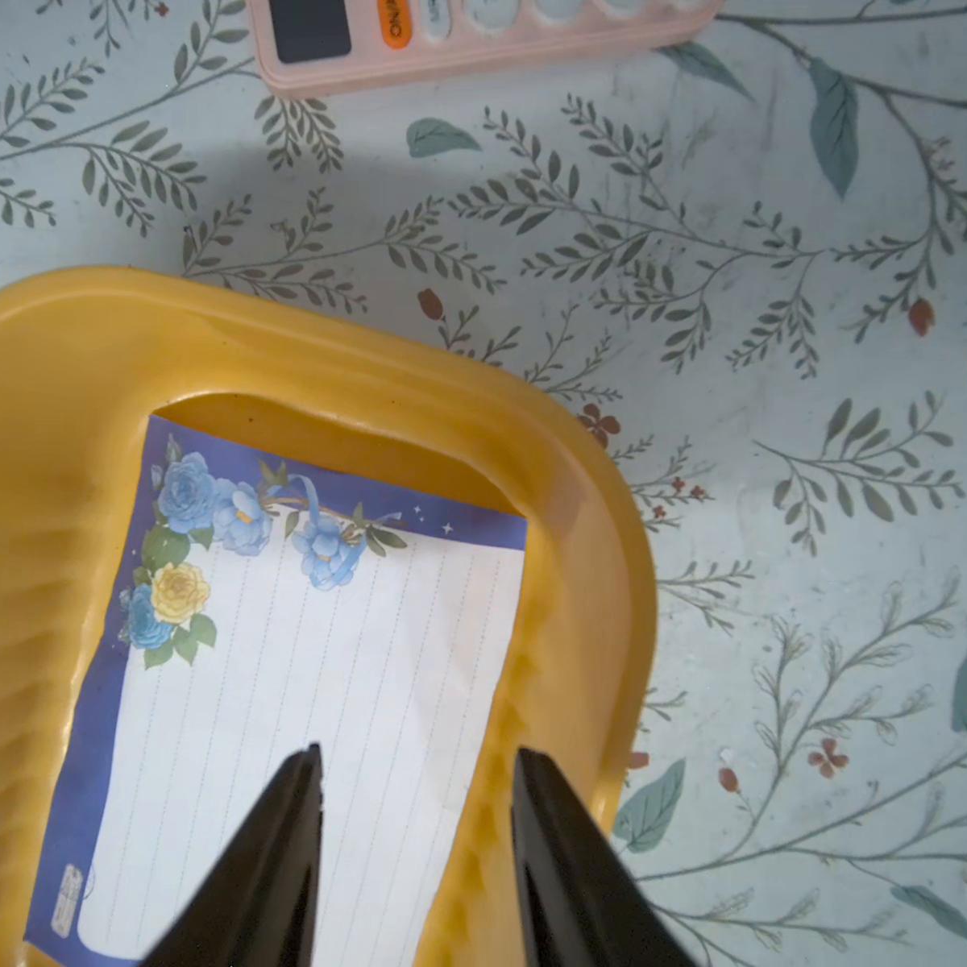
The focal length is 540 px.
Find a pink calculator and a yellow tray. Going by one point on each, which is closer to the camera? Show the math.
Pink calculator: pixel (331, 45), depth ~ 15.4 cm
Yellow tray: pixel (9, 441), depth ~ 13.3 cm
Comparison: 13.3 < 15.4
Closer: yellow tray
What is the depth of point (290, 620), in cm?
16.4
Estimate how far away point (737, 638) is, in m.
0.18
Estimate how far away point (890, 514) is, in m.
0.18
